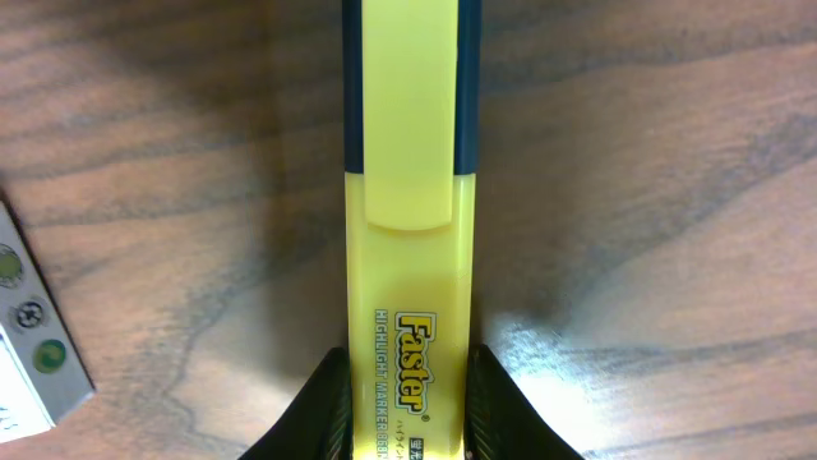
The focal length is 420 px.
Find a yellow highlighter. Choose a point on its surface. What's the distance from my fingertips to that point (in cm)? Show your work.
Where the fingertips would meet: at (403, 380), depth ≈ 9.5 cm
Yellow highlighter: at (412, 38), depth ≈ 6.6 cm
Ahead = object depth − fingertip depth = 6.6 − 9.5 = -2.9 cm
Right of the fingertips ≈ 0.2 cm
Down from the fingertips ≈ -6.5 cm
Straight-line distance = √(ahead² + right² + down²) = √((-2.9)² + 0.2² + (-6.5)²) = 7.1 cm
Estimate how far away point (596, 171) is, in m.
0.09
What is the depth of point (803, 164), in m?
0.08
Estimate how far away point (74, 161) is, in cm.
9.1
